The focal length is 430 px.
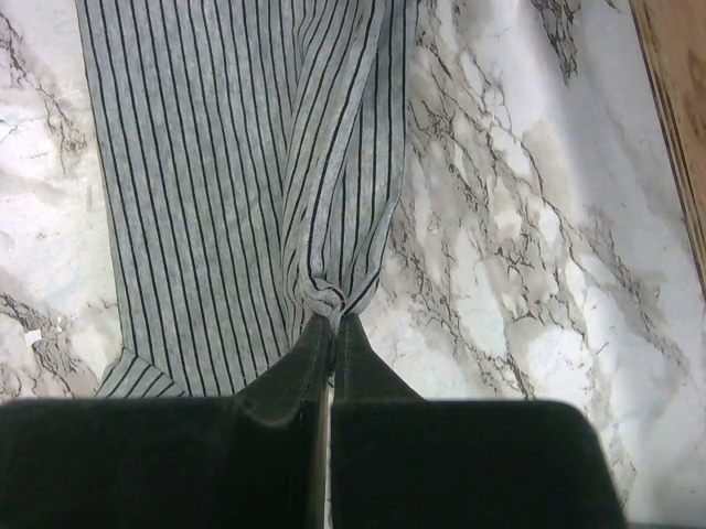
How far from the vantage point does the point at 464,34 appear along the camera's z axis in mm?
235

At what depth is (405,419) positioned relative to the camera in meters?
0.03

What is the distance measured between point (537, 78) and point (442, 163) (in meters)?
0.08

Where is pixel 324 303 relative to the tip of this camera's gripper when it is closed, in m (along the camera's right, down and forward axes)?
(-0.005, -0.006, 0.006)

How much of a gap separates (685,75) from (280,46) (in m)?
0.24

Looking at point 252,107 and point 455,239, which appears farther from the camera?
point 455,239

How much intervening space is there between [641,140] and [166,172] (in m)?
0.27

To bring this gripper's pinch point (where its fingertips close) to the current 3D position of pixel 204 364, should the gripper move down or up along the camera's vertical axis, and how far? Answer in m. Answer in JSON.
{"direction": "down", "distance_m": 0.028}

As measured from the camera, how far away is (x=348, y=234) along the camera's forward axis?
7.44 inches

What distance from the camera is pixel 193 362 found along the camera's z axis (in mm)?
210

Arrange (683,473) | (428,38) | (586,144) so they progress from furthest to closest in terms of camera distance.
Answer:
(683,473), (586,144), (428,38)

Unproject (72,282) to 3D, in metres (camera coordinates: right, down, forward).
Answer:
(-0.131, 0.007, 0.199)

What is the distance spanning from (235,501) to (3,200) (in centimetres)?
21.6

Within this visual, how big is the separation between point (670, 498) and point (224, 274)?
31.5 cm

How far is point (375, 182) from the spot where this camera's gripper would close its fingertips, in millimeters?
78

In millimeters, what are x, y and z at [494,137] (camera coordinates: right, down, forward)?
(78, -73, 242)

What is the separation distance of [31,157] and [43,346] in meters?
0.09

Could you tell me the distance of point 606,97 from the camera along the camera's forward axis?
257mm

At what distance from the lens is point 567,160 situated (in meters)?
0.25

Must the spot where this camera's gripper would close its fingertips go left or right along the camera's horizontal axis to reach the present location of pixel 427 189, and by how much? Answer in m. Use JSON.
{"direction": "right", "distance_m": 0.045}

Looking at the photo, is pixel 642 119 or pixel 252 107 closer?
pixel 252 107

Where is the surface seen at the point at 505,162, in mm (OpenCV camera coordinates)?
(85, -59, 244)

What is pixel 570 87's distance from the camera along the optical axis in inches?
9.89

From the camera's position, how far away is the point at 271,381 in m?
0.09

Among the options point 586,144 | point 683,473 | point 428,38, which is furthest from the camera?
point 683,473

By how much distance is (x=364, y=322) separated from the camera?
0.23 metres

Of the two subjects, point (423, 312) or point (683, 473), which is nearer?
point (423, 312)
